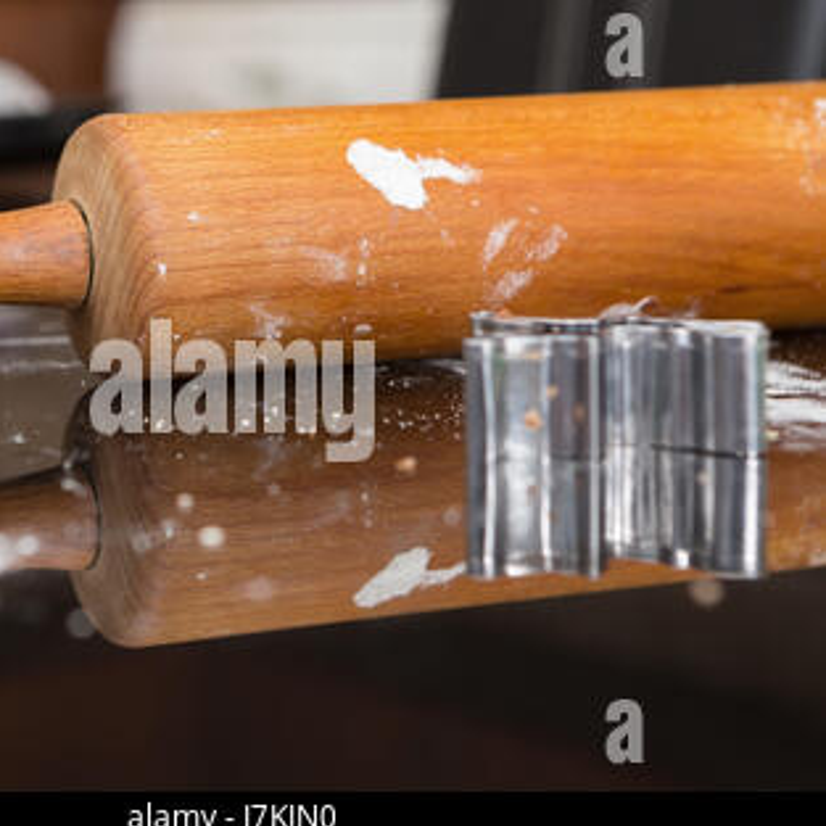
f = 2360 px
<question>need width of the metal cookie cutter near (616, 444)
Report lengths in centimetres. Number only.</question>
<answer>5.3</answer>
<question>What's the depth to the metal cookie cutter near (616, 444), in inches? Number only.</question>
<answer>17.1</answer>
